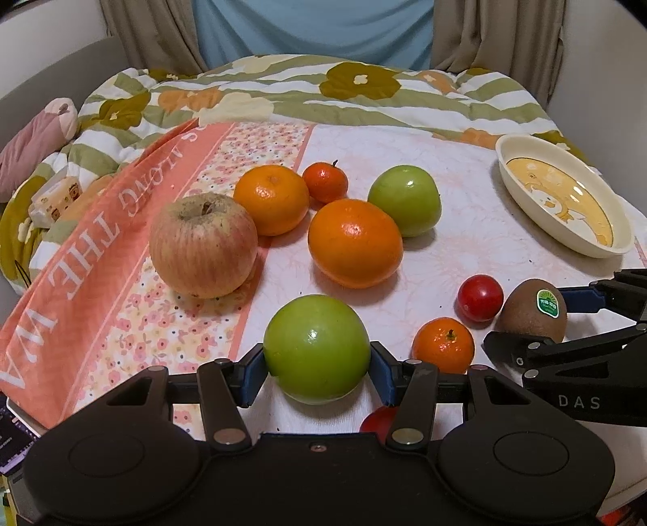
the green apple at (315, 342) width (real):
5 cm
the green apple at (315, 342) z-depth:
12 cm
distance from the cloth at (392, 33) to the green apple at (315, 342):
155 cm
